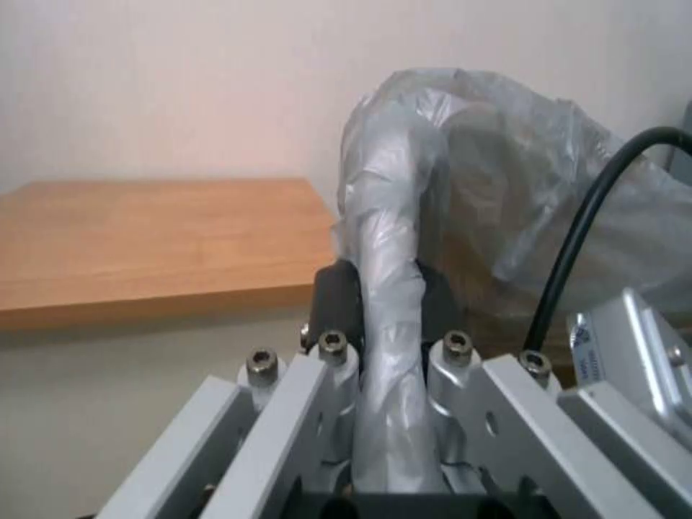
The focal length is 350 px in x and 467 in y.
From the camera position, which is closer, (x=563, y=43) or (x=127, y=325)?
(x=127, y=325)

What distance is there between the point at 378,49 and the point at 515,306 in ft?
1.640

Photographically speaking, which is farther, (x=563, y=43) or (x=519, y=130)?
(x=563, y=43)

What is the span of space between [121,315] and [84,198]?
283 mm

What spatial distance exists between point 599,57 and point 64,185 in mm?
938

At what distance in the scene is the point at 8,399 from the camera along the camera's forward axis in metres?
0.250

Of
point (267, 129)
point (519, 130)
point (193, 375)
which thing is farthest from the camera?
point (267, 129)

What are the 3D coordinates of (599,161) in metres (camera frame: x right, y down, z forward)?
(0.092, -0.027, 0.127)

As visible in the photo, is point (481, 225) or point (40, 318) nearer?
point (481, 225)

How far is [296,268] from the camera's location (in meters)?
0.296

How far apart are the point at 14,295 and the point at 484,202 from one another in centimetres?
30.9

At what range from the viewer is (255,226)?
0.383m

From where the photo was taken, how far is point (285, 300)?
27.1 centimetres

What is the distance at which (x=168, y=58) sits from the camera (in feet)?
1.646

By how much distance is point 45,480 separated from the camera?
0.274 meters

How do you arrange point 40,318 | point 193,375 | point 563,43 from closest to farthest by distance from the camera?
point 40,318 → point 193,375 → point 563,43

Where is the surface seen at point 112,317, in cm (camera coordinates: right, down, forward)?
(-16.4, 3.0, 24.2)

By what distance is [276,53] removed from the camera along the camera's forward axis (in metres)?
0.537

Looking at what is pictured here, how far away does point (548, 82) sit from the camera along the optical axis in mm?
663

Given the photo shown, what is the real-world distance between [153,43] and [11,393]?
1.283 feet

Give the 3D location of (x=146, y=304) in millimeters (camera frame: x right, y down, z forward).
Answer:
(-142, 24, 247)

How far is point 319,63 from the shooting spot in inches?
21.89

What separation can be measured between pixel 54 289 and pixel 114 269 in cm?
4.0
